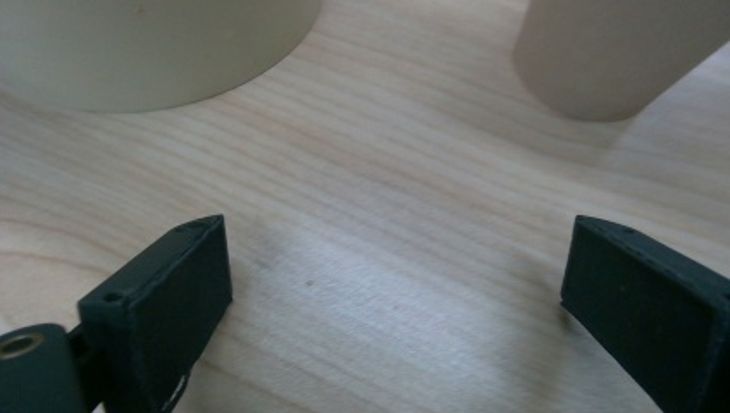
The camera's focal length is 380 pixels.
Weighing the point at (260, 107) against the point at (582, 360) for camera distance, the nearer is the point at (582, 360).
Going straight from the point at (357, 45) to the point at (260, 107) covers 46 millimeters.
Seen from the camera, of the point at (35, 240) and the point at (207, 288) the further one is the point at (35, 240).
Between the point at (357, 45) and the point at (587, 231), the lens is nearest to the point at (587, 231).
The distance between the lens and the point at (267, 305) is 100 millimeters.
